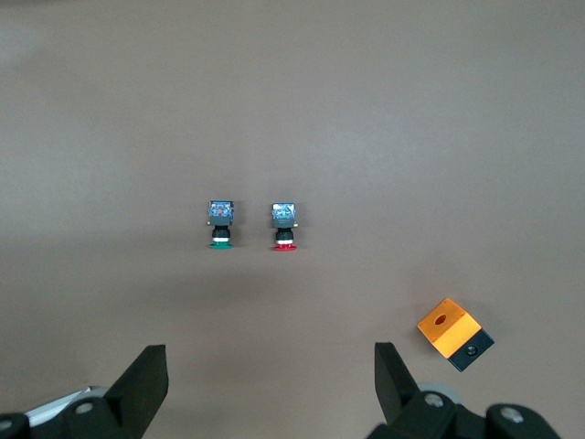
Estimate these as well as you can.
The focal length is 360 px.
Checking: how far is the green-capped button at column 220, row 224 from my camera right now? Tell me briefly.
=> The green-capped button at column 220, row 224 sits about 0.573 metres away.
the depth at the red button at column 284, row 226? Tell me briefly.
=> 0.568 metres from the camera.
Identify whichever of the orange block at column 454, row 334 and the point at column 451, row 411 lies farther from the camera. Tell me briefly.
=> Probably the orange block at column 454, row 334.
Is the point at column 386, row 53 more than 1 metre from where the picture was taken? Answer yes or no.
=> no
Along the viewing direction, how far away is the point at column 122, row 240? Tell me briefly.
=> I'd estimate 0.606 metres.
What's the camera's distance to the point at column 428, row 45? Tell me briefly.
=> The point at column 428, row 45 sits about 0.563 metres away.
